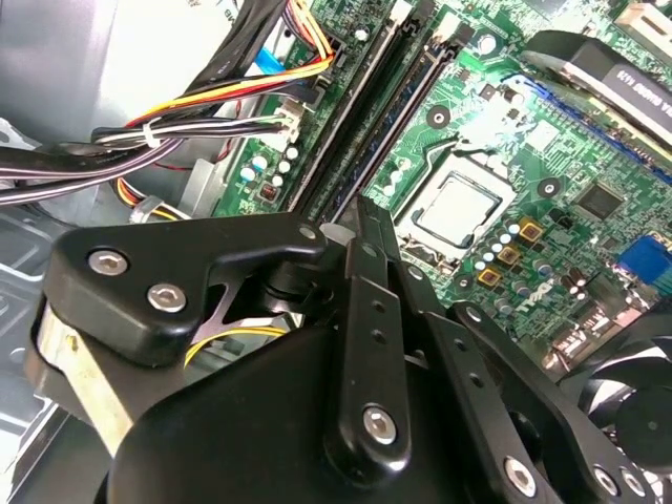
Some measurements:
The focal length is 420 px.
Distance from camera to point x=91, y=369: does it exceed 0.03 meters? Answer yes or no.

Yes.

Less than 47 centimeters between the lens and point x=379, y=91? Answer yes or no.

Yes.

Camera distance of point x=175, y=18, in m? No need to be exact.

0.21 meters.

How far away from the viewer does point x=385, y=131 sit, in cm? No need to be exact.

20 centimeters.

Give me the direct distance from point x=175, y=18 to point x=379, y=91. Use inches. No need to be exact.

4 inches.

